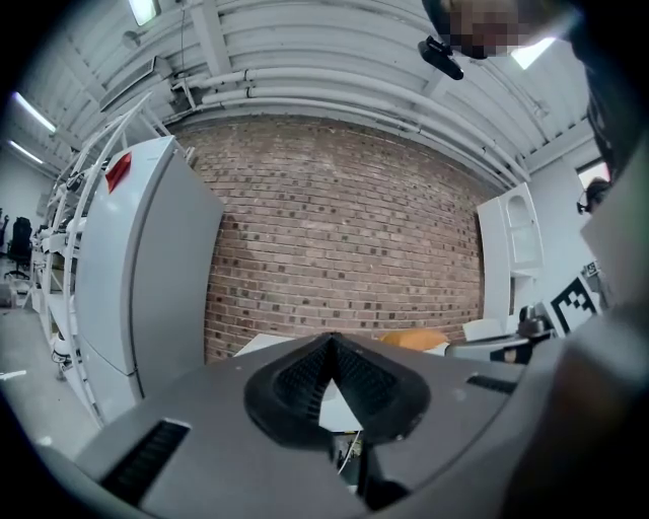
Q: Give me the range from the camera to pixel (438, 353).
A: 0.650 m
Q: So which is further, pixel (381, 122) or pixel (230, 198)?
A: pixel (381, 122)
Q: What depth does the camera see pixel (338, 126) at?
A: 1.122 m
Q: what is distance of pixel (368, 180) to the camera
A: 1.049 m
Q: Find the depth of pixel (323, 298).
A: 0.892 m
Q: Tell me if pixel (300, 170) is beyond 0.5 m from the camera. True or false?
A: true
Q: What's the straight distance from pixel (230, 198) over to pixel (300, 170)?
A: 0.529 m
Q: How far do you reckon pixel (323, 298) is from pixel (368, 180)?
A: 0.897 m
